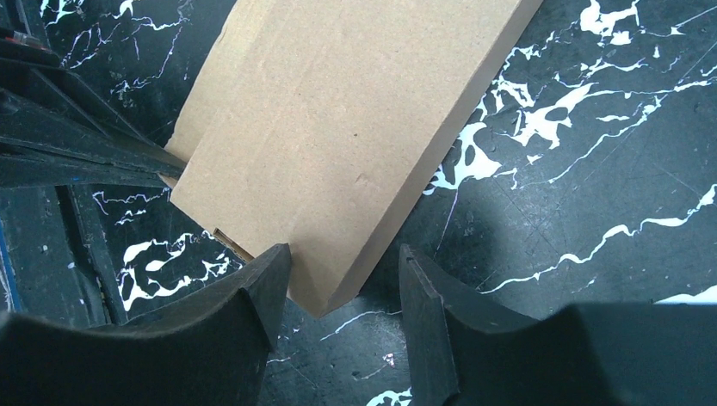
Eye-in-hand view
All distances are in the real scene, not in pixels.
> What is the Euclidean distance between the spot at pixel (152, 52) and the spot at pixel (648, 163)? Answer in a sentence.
The spot at pixel (152, 52) and the spot at pixel (648, 163) are 28.9 centimetres apart.
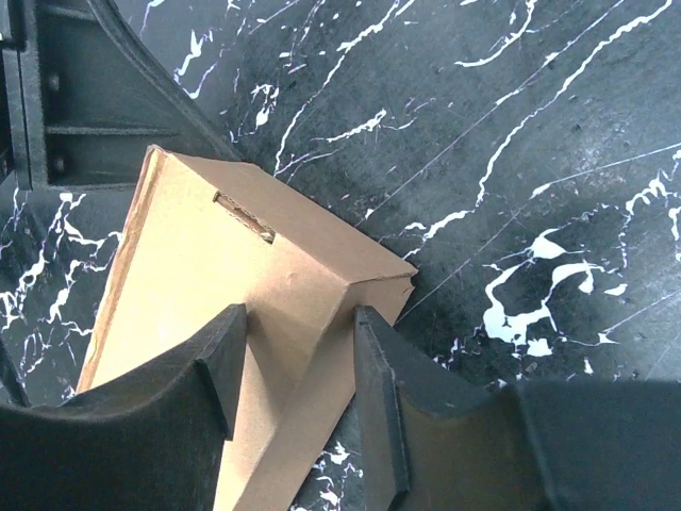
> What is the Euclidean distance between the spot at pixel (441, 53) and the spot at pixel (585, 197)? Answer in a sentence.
The spot at pixel (441, 53) and the spot at pixel (585, 197) are 7.1 centimetres apart.
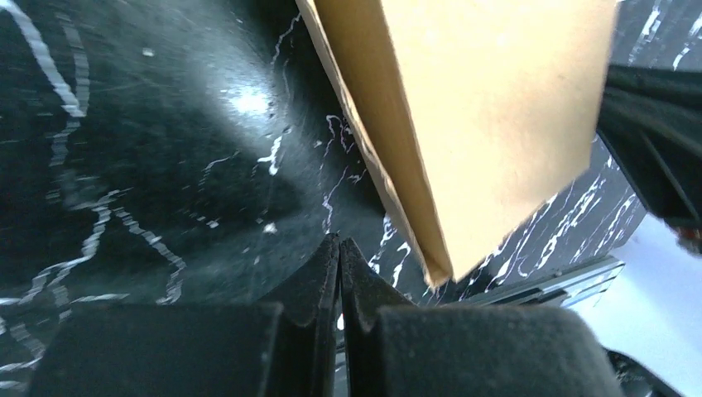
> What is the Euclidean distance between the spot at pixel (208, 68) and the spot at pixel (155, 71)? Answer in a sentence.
The spot at pixel (208, 68) and the spot at pixel (155, 71) are 1.5 centimetres apart.
